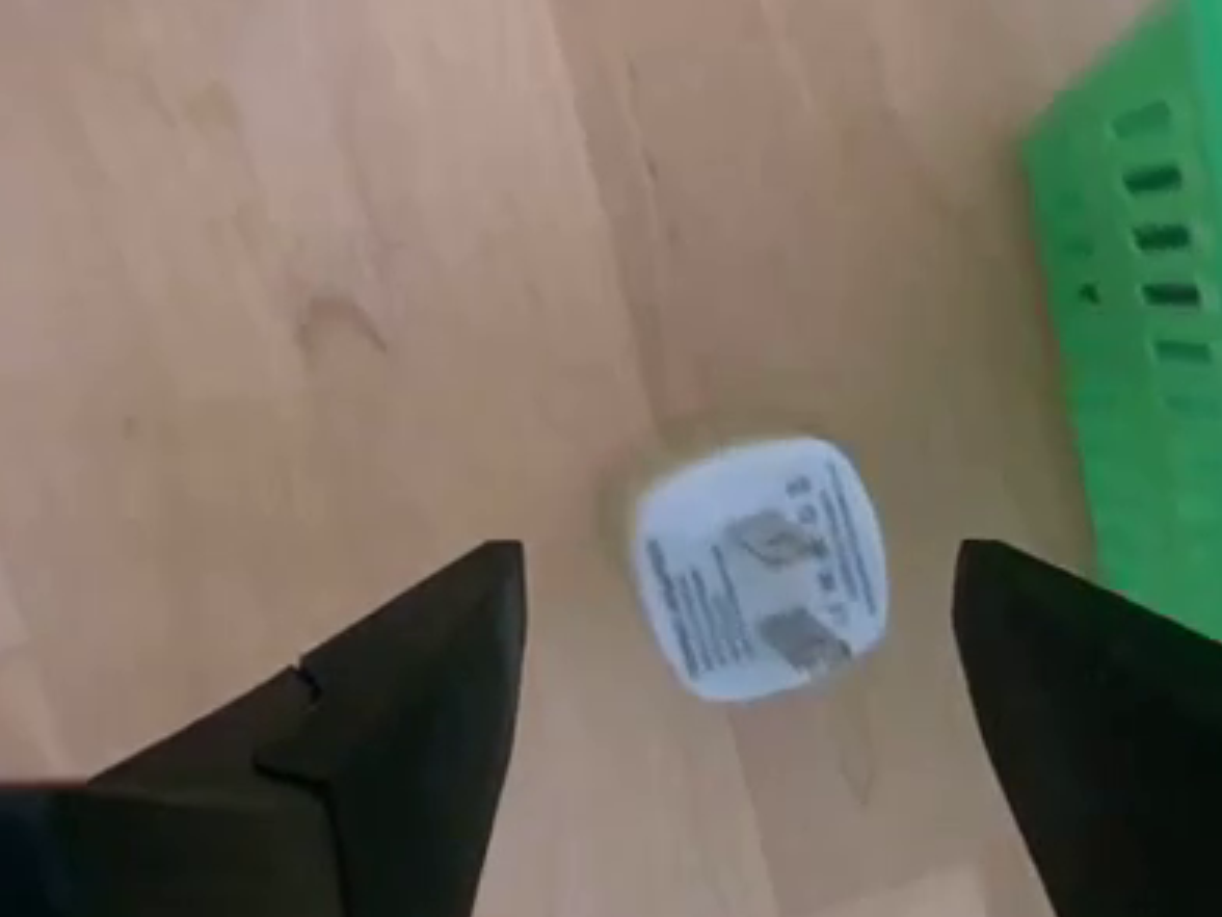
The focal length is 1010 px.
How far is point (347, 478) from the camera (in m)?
0.144
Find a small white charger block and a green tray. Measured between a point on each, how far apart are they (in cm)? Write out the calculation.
Small white charger block: pixel (759, 566), depth ≈ 12.1 cm
Green tray: pixel (1198, 310), depth ≈ 11.5 cm
Offset in the image plane ≈ 5.8 cm
Depth offset = 12.1 - 11.5 = 0.6 cm
Distance = sqrt(offset in the image plane^2 + depth offset^2) = sqrt(5.8^2 + 0.6^2) = 5.8 cm
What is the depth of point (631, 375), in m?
0.150
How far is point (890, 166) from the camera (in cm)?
15.4
